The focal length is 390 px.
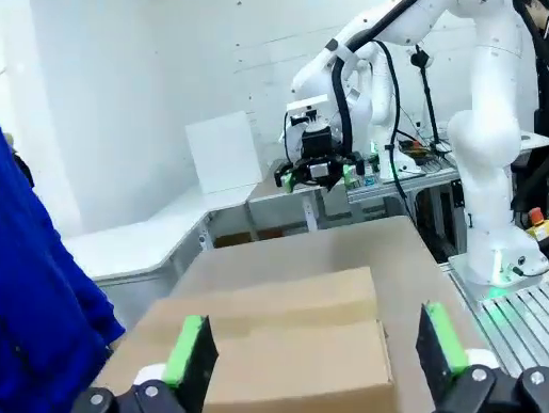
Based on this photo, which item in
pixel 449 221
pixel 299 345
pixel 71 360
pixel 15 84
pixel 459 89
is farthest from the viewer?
pixel 459 89

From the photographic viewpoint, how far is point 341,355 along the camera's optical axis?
0.369m

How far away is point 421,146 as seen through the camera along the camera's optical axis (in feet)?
7.236

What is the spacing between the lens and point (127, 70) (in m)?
2.495

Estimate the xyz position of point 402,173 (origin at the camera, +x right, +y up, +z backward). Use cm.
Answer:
(62.5, 16.1, -182.0)

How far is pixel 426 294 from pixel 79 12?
2.404m

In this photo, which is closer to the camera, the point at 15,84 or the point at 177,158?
the point at 15,84

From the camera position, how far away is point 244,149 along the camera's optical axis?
1984mm

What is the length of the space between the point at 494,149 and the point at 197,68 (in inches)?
111.75

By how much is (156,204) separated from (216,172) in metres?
0.799

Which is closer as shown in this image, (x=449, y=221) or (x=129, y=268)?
(x=129, y=268)

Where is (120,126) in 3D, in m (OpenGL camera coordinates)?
(-0.990, 0.511, -2.329)

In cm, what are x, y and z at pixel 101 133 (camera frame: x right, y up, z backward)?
(-102.4, 42.5, -211.4)

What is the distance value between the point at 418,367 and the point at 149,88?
2869 millimetres

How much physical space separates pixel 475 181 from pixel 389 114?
3.638 feet

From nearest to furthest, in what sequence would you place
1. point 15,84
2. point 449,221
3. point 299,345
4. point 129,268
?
point 299,345
point 129,268
point 15,84
point 449,221

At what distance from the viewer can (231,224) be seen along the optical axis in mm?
3545

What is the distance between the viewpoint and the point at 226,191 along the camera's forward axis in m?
2.086

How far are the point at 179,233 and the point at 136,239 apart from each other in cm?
20.1

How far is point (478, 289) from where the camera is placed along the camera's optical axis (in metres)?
0.775

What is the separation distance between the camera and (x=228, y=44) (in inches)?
117.33

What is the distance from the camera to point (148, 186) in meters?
2.558

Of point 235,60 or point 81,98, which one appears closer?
point 81,98
